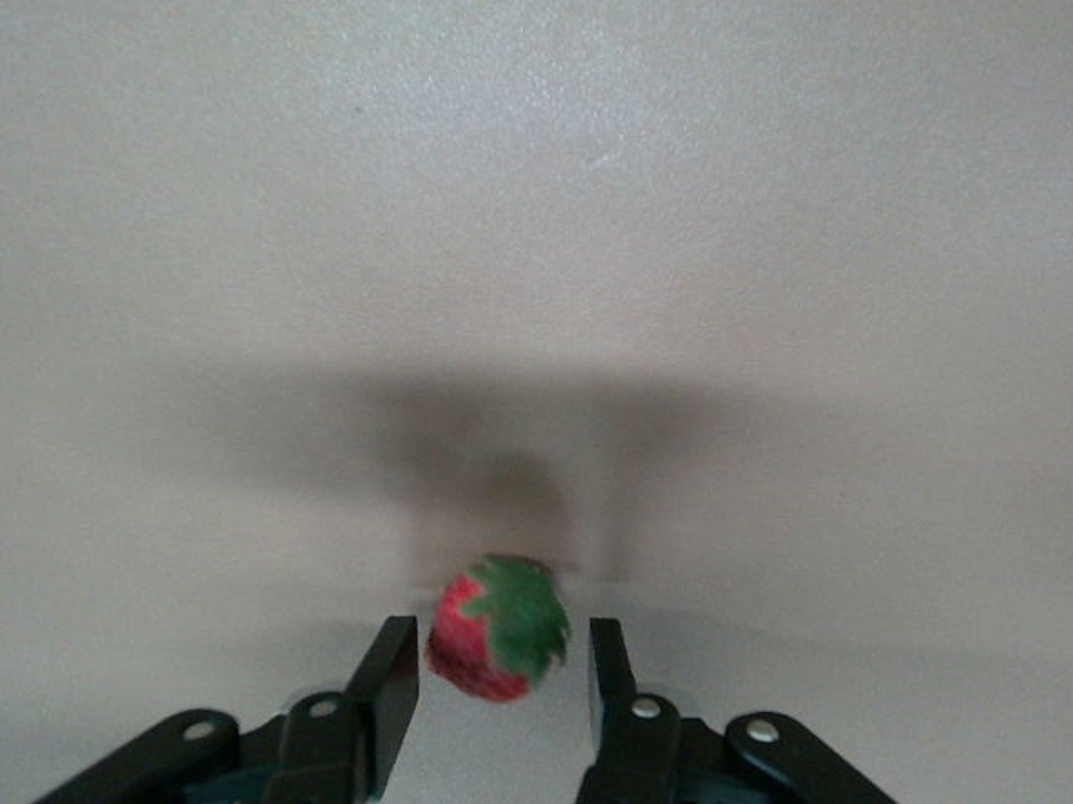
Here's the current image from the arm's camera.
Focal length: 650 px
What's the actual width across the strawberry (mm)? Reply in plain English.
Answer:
Roughly 30 mm.
